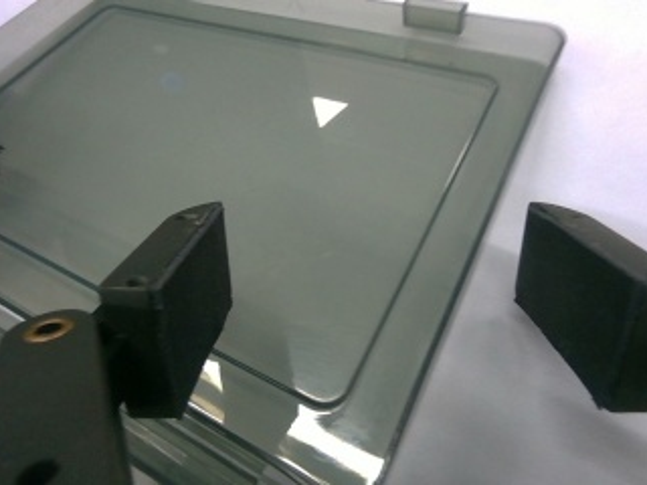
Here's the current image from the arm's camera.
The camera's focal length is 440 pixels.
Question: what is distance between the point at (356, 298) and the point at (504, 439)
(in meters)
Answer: It comes to 0.047m.

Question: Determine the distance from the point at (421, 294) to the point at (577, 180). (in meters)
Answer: roughly 0.053m

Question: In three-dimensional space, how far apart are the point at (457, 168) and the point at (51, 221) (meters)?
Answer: That's roughly 0.132m.

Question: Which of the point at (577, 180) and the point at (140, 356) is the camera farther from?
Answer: The point at (577, 180) lies farther out.

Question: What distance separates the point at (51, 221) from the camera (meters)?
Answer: Maybe 0.149m.

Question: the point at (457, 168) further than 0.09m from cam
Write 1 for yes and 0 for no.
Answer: 1

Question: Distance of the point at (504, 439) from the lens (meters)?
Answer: 0.096m from the camera.

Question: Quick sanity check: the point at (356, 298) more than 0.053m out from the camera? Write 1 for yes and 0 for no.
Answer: 1

